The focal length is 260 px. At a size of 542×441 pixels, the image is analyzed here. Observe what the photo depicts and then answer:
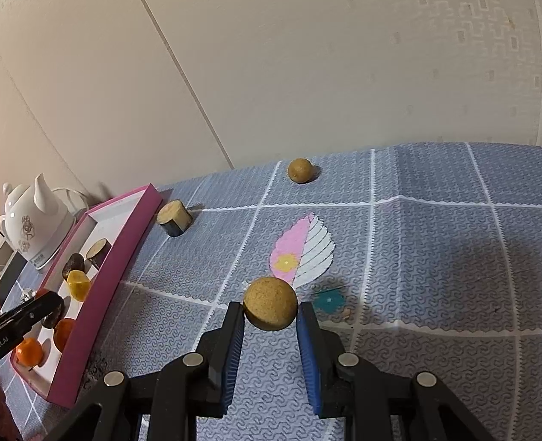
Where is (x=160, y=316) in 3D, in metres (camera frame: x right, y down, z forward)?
(-0.093, 0.080, 0.198)

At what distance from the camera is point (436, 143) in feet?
0.745

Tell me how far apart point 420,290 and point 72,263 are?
399 millimetres

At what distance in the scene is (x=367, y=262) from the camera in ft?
0.550

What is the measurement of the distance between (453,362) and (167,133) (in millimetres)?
386

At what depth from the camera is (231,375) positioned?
0.077 m

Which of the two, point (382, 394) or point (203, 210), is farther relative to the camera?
point (203, 210)

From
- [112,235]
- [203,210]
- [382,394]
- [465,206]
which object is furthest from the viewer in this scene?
[112,235]

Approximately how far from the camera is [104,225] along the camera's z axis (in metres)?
0.383

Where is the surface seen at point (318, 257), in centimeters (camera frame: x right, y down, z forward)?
(3.4, 2.6, 18.6)

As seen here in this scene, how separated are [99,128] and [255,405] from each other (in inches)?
17.41

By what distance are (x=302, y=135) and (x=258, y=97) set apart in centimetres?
6.5

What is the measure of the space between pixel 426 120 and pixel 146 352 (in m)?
0.333

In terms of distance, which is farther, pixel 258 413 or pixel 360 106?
pixel 360 106

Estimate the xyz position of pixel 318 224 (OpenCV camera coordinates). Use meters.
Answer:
(0.038, 0.003, 0.210)

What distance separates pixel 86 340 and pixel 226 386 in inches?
8.58

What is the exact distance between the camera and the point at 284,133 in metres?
0.288

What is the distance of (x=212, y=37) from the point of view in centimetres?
22.1

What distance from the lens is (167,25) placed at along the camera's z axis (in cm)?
21.5

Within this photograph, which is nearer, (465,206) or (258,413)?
(258,413)

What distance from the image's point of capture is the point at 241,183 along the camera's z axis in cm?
29.8

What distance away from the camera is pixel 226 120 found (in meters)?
0.296

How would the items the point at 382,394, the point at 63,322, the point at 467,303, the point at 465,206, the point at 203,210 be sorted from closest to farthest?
the point at 382,394
the point at 467,303
the point at 465,206
the point at 63,322
the point at 203,210
